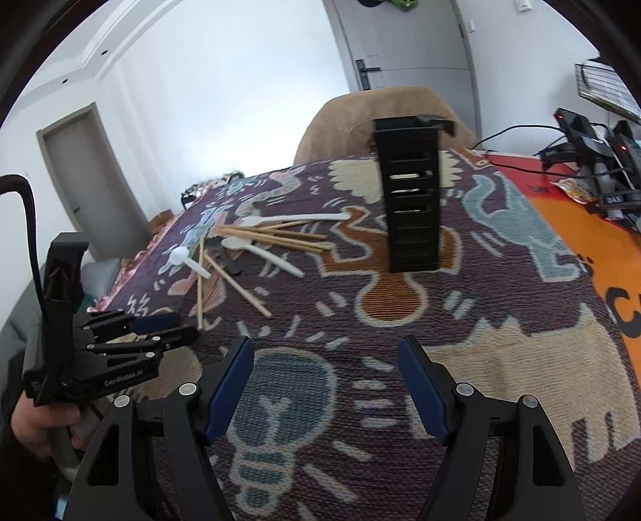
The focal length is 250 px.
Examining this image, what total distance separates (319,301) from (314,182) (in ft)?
0.99

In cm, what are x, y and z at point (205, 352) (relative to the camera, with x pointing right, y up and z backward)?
(-10.6, -6.8, -19.5)

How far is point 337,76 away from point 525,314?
1739 mm

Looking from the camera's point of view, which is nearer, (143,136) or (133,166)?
(143,136)

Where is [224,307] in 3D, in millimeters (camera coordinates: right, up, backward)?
(-101, -31, -234)

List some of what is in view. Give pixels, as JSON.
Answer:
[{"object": "orange mat", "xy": [601, 224]}]

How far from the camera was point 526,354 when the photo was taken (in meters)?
0.12

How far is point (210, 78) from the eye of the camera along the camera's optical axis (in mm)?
1296

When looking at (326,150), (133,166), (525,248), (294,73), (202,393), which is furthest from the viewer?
(133,166)

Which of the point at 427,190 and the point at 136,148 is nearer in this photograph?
the point at 427,190

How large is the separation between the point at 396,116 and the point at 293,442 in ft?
2.47

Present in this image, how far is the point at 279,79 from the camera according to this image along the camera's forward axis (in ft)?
4.26

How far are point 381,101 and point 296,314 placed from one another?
691mm

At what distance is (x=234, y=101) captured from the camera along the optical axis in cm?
144.1

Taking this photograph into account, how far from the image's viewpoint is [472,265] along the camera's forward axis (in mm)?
192

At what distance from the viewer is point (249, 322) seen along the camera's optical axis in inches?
8.25

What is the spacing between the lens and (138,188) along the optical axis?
204.7 cm

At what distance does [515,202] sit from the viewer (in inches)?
9.42
